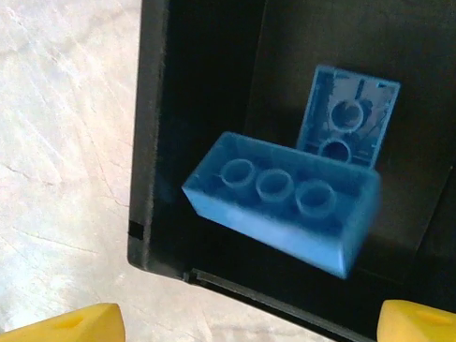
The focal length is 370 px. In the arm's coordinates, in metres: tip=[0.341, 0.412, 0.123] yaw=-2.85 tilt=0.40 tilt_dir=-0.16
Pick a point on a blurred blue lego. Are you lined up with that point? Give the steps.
Blurred blue lego: pixel (281, 202)
Spot straight below the gripper: (287, 256)
Error right in the picture ≈ -0.003 m
Error up in the picture ≈ 0.019 m
Picture right, in the arm's axes = (cos(yaw), sin(yaw)) = (cos(-2.85), sin(-2.85)) = (-0.958, -0.287)
Picture up, in the arm's axes = (-sin(yaw), cos(yaw)) = (0.287, -0.958)
Move = error right × picture right + error up × picture up = -0.003 × (-0.958, -0.287) + 0.019 × (0.287, -0.958) = (0.008, -0.017) m
Goal = tip + move = (0.341, 0.412) + (0.008, -0.017) = (0.349, 0.395) m
Length of the move = √(0.008² + (-0.017)²) = 0.019 m
Lined up (within 0.02 m)? 0.019 < 0.02, so yes
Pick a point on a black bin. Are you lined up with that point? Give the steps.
Black bin: pixel (159, 97)
Spot straight below the gripper: (287, 256)
Error right in the picture ≈ -0.039 m
Error up in the picture ≈ 0.054 m
Picture right, in the arm's axes = (cos(yaw), sin(yaw)) = (cos(-2.85), sin(-2.85)) = (-0.958, -0.287)
Picture up, in the arm's axes = (-sin(yaw), cos(yaw)) = (0.287, -0.958)
Move = error right × picture right + error up × picture up = -0.039 × (-0.958, -0.287) + 0.054 × (0.287, -0.958) = (0.053, -0.041) m
Goal = tip + move = (0.341, 0.412) + (0.053, -0.041) = (0.394, 0.371) m
Length of the move = √(0.053² + (-0.041)²) = 0.067 m
Lined up (within 0.02 m)? 0.067 ≥ 0.02, so no
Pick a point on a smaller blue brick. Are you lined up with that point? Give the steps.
Smaller blue brick: pixel (346, 116)
Spot straight below the gripper: (287, 256)
Error right in the picture ≈ 0.013 m
Error up in the picture ≈ 0.043 m
Picture right, in the arm's axes = (cos(yaw), sin(yaw)) = (cos(-2.85), sin(-2.85)) = (-0.958, -0.287)
Picture up, in the arm's axes = (-sin(yaw), cos(yaw)) = (0.287, -0.958)
Move = error right × picture right + error up × picture up = 0.013 × (-0.958, -0.287) + 0.043 × (0.287, -0.958) = (0.000, -0.045) m
Goal = tip + move = (0.341, 0.412) + (0.000, -0.045) = (0.341, 0.367) m
Length of the move = √(0.000² + (-0.045)²) = 0.045 m
Lined up (within 0.02 m)? 0.045 ≥ 0.02, so no
